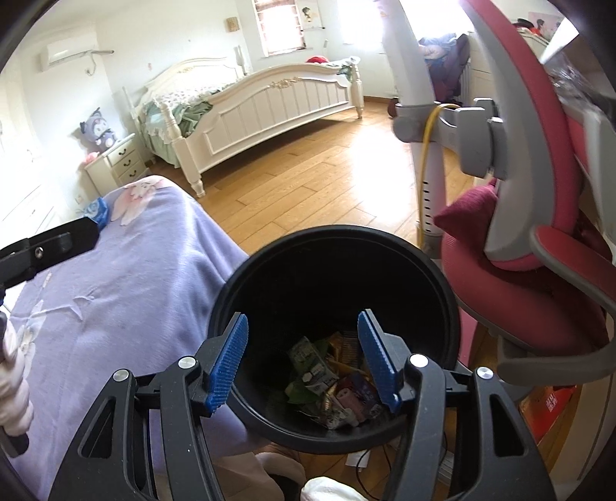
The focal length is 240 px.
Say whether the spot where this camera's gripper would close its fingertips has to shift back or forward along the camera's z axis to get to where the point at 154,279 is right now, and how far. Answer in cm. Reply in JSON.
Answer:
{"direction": "forward", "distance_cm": 2.6}

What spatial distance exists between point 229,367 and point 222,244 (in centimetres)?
27.8

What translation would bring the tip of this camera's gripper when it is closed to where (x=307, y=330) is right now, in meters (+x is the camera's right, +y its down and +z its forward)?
(0.010, 0.103, 0.313)

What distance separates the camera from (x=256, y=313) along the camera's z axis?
1.088ft

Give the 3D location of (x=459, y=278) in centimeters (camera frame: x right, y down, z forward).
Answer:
(24.8, 3.3, 31.1)

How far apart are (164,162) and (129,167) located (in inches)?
18.23

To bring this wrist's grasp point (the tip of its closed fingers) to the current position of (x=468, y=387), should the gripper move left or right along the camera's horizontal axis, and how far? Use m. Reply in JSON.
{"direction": "right", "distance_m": 0.060}

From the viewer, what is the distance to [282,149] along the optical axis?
1771 mm

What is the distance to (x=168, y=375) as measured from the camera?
2.56 inches

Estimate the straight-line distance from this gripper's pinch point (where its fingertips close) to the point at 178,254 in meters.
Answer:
0.116

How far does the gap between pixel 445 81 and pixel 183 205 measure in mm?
2498

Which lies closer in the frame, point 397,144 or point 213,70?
point 397,144

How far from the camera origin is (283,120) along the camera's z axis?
1.650m

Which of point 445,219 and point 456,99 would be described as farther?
point 456,99

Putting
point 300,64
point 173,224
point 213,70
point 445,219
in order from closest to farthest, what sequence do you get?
point 173,224, point 445,219, point 300,64, point 213,70

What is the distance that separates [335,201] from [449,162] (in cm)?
90.2

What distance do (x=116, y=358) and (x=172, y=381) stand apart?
0.097 meters

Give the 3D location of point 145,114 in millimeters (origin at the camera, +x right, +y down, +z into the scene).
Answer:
(-2037, -1864, 2174)

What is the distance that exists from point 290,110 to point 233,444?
6.580 feet

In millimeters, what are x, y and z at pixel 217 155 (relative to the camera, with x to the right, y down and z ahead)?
(-575, -695, 1449)

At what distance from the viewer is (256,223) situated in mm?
1136

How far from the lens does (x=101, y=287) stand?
170mm

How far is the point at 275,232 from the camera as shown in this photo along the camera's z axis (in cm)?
105.7

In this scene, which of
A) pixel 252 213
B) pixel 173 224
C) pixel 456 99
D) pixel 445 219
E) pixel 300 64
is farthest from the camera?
pixel 456 99

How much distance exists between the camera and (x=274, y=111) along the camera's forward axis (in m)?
1.556

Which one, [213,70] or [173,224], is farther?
[213,70]

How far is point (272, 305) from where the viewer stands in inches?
14.02
